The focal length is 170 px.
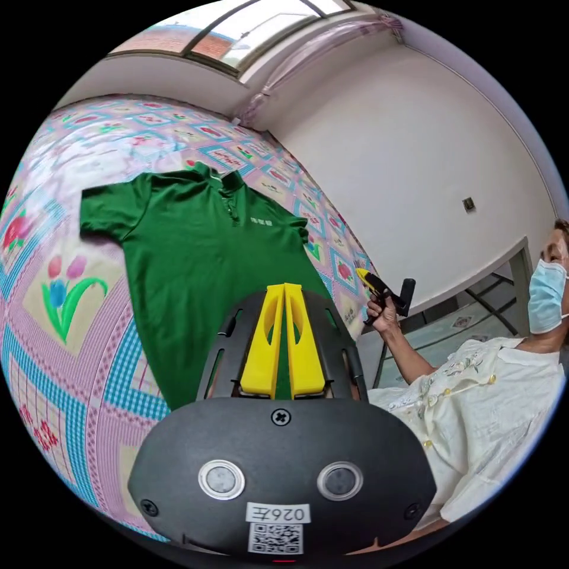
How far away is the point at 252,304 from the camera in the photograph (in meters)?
0.101

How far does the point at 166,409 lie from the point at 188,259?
28.3cm

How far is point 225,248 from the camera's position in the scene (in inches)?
15.45

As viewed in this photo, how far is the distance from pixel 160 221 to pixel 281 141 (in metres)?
1.803

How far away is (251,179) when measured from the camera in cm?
66.7

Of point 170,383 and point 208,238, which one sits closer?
point 170,383

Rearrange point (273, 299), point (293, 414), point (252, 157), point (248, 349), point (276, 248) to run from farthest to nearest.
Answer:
point (252, 157), point (276, 248), point (273, 299), point (248, 349), point (293, 414)

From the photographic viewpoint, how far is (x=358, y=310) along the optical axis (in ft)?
2.639

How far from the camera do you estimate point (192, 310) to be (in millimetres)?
273

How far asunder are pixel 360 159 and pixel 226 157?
1.087 m

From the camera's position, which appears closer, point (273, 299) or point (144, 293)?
point (273, 299)

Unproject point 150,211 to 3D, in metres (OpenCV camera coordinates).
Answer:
(-0.312, -0.176, 0.278)

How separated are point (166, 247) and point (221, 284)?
14.5 cm

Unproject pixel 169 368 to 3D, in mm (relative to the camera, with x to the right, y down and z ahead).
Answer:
(-182, 123, 202)

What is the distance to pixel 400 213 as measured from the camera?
1.027 m

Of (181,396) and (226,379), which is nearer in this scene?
(226,379)

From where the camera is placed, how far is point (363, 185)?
112.0cm

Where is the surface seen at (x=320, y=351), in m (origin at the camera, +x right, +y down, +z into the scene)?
(0.017, 0.030, 0.076)

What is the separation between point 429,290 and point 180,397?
5.223 feet

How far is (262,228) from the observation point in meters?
0.541

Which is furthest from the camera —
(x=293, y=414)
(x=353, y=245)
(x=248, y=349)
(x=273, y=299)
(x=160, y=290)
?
(x=353, y=245)

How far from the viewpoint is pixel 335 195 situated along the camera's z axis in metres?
1.292

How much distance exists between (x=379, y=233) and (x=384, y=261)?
0.754ft
